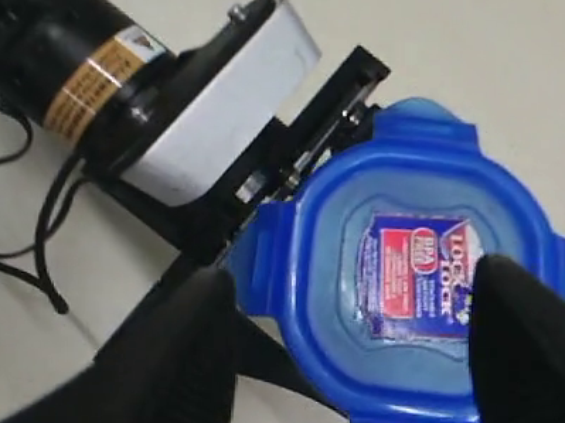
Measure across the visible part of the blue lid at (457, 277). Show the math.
Real size ≈ 8.2 cm
Edges: (318, 389), (541, 210)
Apparent size = √((541 - 318)² + (389 - 210)²) = 286 px
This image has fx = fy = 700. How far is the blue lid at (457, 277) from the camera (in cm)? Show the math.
Depth = focal length × real size / apparent size = 700 × 8.2 / 286 = 20.1 cm
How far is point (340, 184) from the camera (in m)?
0.21
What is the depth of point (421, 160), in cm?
20.8
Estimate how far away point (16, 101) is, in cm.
25.2
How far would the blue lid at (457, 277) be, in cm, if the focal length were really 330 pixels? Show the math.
Depth = focal length × real size / apparent size = 330 × 8.2 / 286 = 9.5 cm
